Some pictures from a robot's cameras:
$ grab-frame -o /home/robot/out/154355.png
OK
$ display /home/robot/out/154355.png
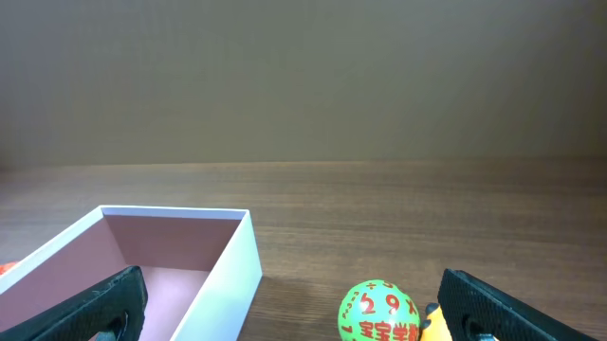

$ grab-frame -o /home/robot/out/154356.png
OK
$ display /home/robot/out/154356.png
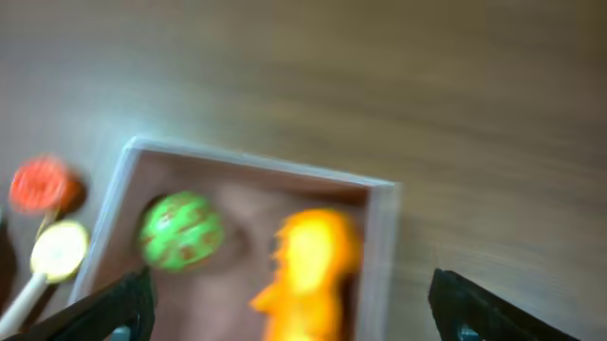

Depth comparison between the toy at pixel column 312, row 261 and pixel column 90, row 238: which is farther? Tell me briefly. Pixel column 90, row 238.
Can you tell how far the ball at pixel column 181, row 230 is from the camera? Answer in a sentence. I'd say 9.4 in.
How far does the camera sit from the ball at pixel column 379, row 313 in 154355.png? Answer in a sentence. The depth is 8.9 in.
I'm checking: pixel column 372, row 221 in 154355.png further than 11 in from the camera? yep
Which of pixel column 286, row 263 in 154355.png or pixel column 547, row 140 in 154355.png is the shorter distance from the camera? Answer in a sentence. Pretty sure it's pixel column 286, row 263 in 154355.png.
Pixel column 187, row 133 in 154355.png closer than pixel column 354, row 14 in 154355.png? nope
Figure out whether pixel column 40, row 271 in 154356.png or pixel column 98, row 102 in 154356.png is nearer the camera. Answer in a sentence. Pixel column 40, row 271 in 154356.png is closer.
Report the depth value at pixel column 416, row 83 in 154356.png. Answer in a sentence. It's about 13.4 in away.
